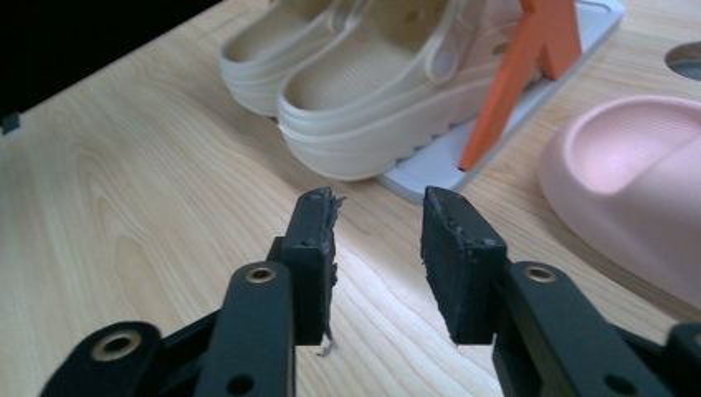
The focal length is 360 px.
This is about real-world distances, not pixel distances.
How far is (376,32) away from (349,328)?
0.205 metres

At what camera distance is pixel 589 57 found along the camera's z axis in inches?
11.09

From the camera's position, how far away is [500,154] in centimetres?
24.3

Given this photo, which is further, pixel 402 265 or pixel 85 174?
pixel 85 174

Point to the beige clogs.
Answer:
(364, 91)

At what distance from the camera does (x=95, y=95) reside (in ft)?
1.440

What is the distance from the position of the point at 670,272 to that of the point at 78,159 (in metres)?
0.463

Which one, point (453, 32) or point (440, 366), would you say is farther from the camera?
point (453, 32)

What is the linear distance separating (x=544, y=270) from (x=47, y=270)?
1.107 feet

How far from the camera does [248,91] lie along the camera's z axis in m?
0.279

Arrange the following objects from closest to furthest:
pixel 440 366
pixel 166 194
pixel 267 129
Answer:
pixel 440 366 → pixel 166 194 → pixel 267 129

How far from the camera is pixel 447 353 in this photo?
6.86 inches

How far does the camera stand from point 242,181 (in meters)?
0.283

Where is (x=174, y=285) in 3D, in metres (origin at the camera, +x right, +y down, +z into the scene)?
(-0.115, 0.057, 0.236)

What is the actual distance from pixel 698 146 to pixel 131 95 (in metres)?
0.491

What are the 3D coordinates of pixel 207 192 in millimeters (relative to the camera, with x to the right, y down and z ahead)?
(-113, -4, 284)

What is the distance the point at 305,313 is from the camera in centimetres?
7.7

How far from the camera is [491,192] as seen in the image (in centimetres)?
22.6
